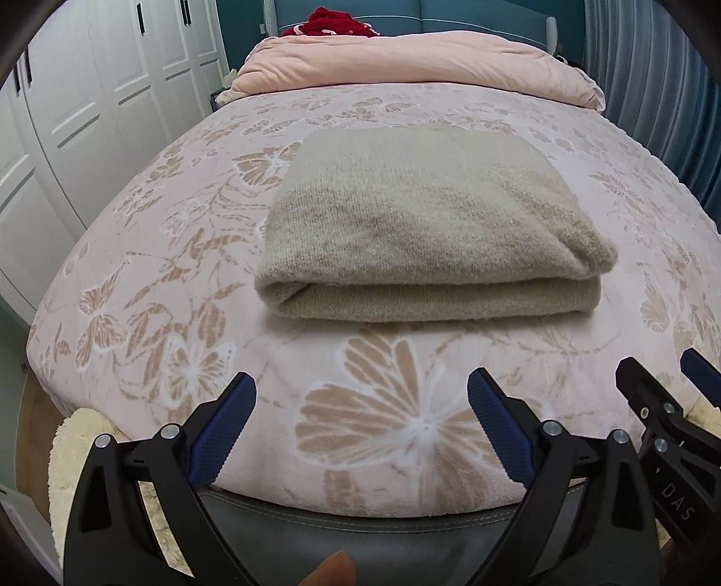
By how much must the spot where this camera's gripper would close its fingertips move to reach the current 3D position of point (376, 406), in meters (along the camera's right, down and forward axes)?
(0.010, 0.030, 0.019)

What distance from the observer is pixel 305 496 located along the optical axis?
125 millimetres

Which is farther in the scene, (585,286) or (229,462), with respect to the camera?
(585,286)

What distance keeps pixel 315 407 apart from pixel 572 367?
176mm

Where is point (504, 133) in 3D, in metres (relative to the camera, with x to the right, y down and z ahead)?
(0.278, -0.306, 0.415)

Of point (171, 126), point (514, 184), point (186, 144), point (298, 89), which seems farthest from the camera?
point (171, 126)

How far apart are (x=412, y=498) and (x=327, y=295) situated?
0.13 m

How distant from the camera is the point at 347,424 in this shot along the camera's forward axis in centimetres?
14.5

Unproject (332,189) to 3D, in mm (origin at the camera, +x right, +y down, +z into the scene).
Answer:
(-16, -63, 161)

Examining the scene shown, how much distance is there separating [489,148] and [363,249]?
0.18 meters

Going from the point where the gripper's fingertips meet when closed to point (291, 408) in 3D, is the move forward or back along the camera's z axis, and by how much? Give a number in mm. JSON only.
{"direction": "forward", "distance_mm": 21}

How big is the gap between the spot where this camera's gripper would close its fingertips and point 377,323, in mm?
54

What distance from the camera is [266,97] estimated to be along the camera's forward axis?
2.319ft

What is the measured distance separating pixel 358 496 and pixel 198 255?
244mm

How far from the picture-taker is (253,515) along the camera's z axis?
0.13m

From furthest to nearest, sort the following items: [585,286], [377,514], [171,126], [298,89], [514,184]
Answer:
1. [171,126]
2. [298,89]
3. [514,184]
4. [585,286]
5. [377,514]

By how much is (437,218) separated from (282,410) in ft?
0.48

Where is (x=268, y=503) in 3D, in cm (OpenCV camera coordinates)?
(-5.7, 13.2, 13.1)

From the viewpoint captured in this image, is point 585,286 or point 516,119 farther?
point 516,119

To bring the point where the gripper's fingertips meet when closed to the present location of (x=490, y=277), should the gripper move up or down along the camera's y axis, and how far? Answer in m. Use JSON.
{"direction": "up", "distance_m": 0.044}

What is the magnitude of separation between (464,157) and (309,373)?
0.681 ft

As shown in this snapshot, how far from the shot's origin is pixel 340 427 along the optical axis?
0.14m

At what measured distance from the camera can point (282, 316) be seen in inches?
6.80

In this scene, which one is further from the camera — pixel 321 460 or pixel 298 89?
pixel 298 89

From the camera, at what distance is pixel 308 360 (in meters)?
0.17

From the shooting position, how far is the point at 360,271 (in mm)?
152

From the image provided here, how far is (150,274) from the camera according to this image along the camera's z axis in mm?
226
